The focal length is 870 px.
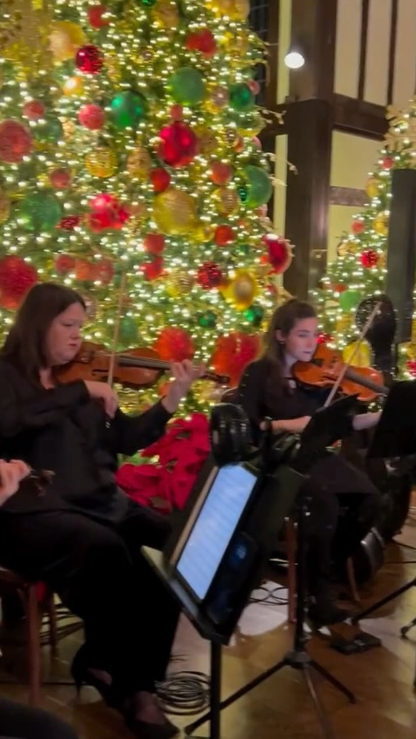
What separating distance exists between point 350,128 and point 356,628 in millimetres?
4681

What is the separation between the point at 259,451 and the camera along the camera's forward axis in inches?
70.7

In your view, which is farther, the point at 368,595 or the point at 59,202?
the point at 59,202

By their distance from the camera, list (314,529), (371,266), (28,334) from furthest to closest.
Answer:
(371,266) > (314,529) > (28,334)

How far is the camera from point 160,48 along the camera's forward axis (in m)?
4.65

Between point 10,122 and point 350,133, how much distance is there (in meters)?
3.59

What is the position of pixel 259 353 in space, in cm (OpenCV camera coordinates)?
(29, -9, 480)

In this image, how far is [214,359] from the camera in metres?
4.75

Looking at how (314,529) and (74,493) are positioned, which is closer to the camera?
(74,493)

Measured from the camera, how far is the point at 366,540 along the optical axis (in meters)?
3.67

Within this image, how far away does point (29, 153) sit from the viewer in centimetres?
426

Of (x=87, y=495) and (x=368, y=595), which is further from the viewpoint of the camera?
(x=368, y=595)

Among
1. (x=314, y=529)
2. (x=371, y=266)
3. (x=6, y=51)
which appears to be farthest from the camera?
(x=371, y=266)

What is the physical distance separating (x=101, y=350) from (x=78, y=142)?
1646 millimetres

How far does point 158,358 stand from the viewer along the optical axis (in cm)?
379

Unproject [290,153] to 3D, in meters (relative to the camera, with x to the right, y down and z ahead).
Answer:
(0.65, -1.69, 6.78)

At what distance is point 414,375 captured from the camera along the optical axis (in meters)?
6.01

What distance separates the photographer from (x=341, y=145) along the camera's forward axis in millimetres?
6950

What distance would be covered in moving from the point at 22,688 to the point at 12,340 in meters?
1.12

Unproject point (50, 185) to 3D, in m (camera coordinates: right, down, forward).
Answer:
(-0.79, -0.92, 4.40)

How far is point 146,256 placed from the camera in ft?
15.3

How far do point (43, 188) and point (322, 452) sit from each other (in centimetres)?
270

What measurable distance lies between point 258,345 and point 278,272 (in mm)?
576
